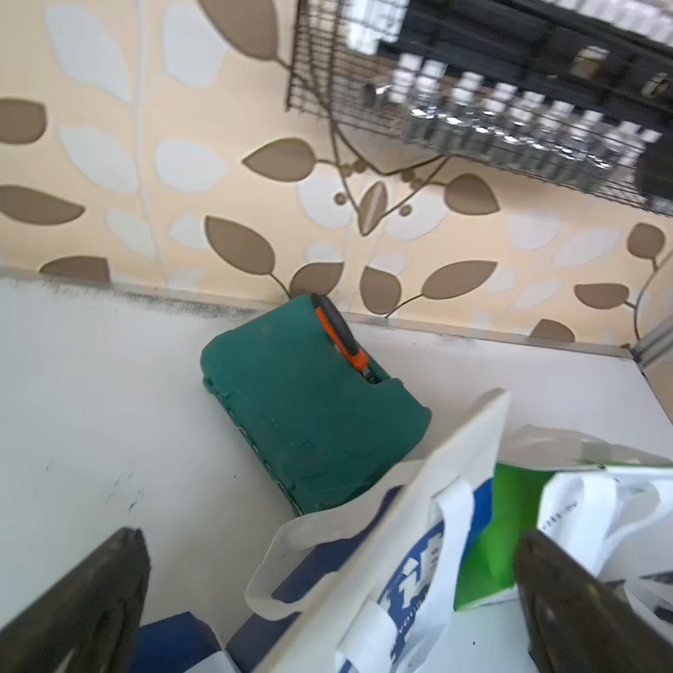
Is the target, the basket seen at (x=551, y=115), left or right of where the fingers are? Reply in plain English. Right, I think.
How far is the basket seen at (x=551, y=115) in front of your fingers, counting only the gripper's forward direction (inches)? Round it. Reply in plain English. The basket seen at (x=551, y=115): 9 inches.
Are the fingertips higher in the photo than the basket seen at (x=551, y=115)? No.
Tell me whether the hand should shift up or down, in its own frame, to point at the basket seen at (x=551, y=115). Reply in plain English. You'd move up.
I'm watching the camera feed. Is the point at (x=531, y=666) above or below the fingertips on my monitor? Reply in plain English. In the image, the point at (x=531, y=666) is below the fingertips.
